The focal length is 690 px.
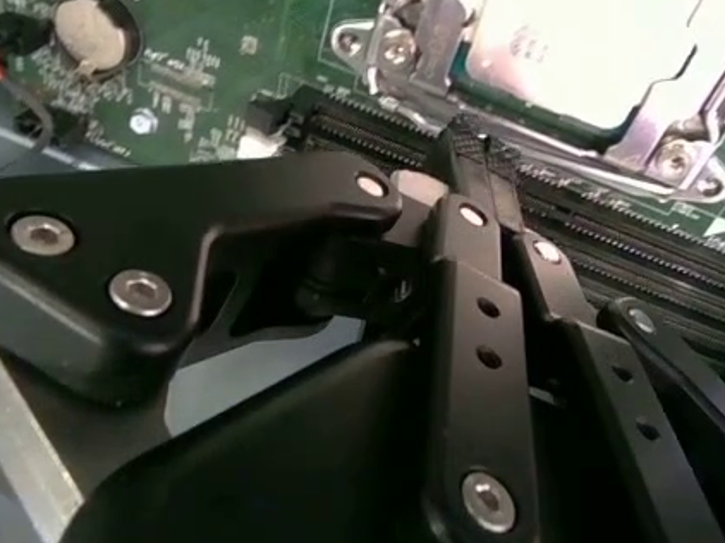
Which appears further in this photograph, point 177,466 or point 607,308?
point 607,308

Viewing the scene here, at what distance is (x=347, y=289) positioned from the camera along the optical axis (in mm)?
110

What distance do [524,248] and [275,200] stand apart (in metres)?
0.05

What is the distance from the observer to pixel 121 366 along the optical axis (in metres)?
0.07

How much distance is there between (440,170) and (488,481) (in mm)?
87

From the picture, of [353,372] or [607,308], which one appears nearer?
[353,372]

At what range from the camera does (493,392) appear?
3.02 inches

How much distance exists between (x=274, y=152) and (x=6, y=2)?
8.9 centimetres

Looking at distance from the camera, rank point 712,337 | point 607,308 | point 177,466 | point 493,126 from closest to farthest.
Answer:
point 177,466
point 607,308
point 493,126
point 712,337

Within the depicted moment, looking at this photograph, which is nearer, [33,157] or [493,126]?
[493,126]

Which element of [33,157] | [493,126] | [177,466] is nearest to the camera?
[177,466]

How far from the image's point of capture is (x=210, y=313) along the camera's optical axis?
3.77 inches

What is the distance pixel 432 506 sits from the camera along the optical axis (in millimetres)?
61

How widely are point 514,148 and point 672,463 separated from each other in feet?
0.33

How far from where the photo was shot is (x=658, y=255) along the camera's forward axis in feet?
0.57

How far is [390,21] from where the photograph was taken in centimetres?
15.1

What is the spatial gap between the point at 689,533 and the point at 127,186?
0.245 ft

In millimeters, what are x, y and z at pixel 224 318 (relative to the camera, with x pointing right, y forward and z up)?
(-19, 99, -7)

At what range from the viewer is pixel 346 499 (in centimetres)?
6.7

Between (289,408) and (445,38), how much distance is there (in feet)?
0.34

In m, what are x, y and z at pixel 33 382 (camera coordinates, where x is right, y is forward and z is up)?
(-0.033, 0.072, -0.011)

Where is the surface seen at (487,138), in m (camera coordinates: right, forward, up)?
(0.029, 0.157, 0.031)

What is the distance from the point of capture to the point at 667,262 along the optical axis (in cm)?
17.3
